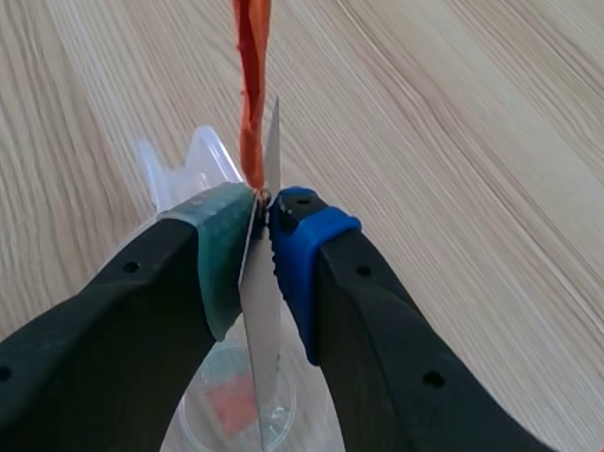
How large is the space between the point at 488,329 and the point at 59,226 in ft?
0.684

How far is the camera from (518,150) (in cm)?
31.8

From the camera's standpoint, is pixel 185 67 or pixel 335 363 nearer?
pixel 335 363

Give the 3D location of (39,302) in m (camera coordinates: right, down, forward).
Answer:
(-0.113, 0.033, 0.238)

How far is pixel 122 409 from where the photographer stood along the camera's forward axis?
3.04 inches

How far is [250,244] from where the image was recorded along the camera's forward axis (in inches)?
4.86

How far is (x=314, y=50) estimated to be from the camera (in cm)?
33.4

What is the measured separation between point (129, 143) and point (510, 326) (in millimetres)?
212

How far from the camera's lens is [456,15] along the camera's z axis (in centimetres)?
37.1

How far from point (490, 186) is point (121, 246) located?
0.650ft

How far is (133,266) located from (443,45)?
1.048 ft

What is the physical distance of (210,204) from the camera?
111 millimetres

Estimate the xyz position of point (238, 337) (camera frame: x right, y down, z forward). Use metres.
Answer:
(-0.028, 0.049, 0.242)

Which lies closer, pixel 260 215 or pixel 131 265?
pixel 131 265

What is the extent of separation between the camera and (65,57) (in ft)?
0.997

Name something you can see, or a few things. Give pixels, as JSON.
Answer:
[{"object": "orange strip", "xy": [247, 17]}]

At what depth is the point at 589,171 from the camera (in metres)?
0.319
